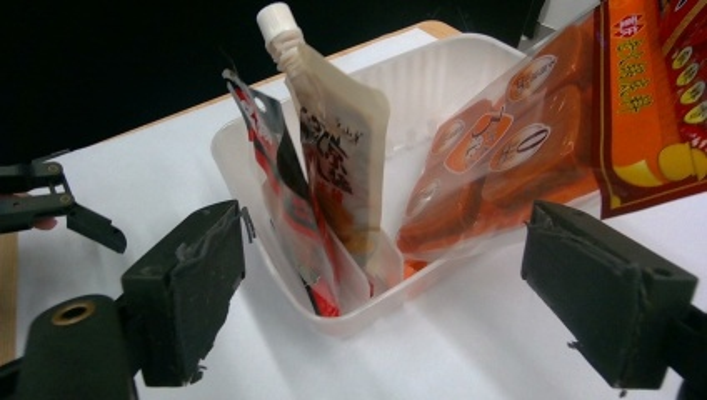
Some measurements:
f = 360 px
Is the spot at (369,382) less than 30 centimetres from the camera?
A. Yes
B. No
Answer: A.
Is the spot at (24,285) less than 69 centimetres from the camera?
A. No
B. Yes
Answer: B.
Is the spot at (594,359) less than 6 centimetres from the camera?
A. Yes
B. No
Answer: B.
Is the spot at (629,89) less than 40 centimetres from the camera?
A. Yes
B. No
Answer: A.
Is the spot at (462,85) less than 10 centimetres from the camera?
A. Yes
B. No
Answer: B.
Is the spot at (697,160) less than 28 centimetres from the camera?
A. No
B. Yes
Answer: B.
